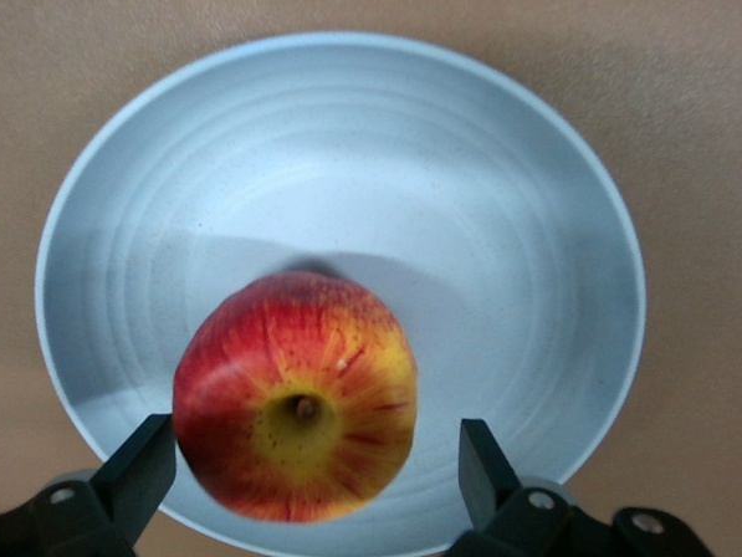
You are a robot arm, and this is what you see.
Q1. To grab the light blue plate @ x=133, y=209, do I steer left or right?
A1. Left.

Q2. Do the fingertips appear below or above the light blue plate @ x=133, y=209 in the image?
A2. Below.

